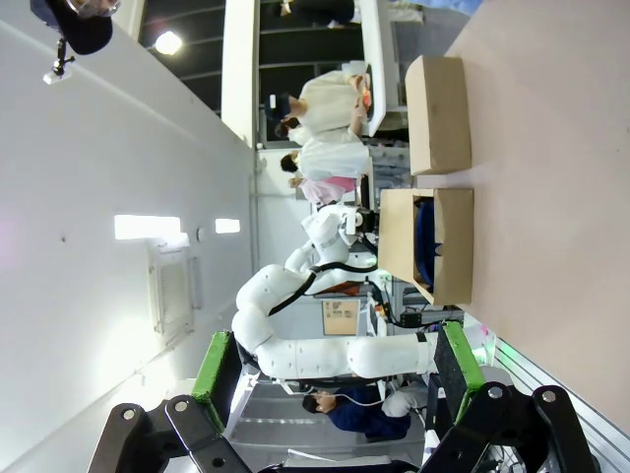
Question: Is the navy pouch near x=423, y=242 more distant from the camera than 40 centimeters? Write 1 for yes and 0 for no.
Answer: 1

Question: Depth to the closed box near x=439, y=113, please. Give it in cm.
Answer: 66.0 centimeters or so.

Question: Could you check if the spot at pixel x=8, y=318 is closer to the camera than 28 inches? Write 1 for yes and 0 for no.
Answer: 0

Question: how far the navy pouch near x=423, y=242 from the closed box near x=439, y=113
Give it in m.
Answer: Somewhere around 0.296 meters.

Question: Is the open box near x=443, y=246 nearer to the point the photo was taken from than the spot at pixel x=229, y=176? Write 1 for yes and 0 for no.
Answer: 1

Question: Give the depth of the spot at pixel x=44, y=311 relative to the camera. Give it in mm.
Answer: About 1505 millimeters from the camera.

